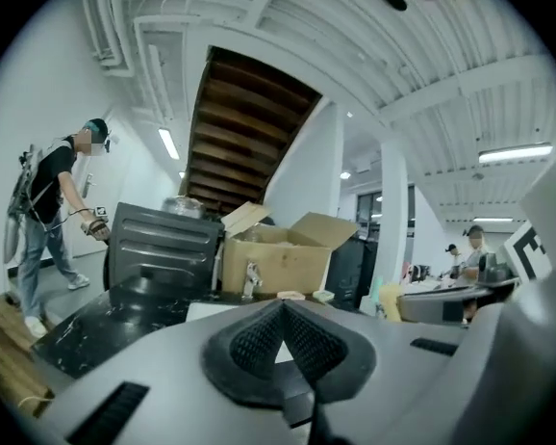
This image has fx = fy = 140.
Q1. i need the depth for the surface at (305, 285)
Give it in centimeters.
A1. approximately 70.9cm

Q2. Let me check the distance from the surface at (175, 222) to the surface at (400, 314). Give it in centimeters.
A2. approximately 76.5cm

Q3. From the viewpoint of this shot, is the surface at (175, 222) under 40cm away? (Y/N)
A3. N

